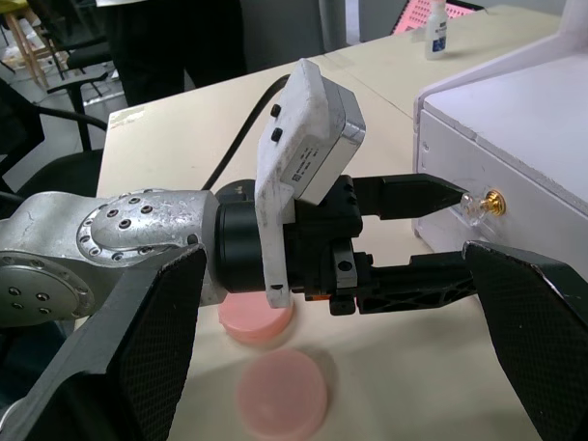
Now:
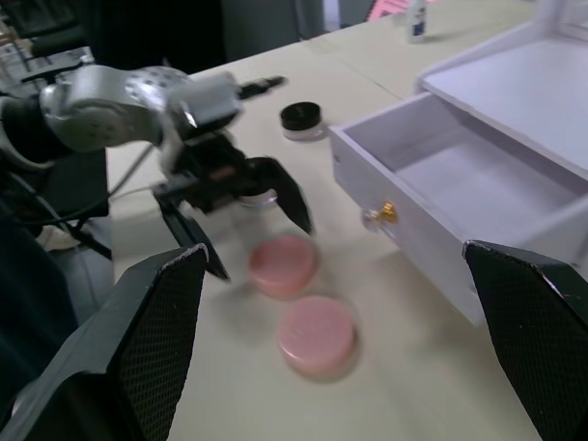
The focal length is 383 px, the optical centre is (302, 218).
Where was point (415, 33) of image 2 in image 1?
[435, 48]
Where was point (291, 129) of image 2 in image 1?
hidden
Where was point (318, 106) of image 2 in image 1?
hidden
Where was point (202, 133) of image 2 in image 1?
moved
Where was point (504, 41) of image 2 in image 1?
[523, 57]
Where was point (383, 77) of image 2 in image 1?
[396, 95]
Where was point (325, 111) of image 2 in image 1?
hidden
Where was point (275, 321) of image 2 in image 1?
[239, 374]
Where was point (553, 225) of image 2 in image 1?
hidden
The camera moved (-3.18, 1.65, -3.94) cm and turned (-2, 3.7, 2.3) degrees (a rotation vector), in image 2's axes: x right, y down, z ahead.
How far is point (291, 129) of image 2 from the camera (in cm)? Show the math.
In image 1: hidden, so can't triangulate
Depth by eye: about 46.0 cm
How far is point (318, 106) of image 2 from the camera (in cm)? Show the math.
In image 1: hidden, so can't triangulate
Depth by eye: about 47.1 cm
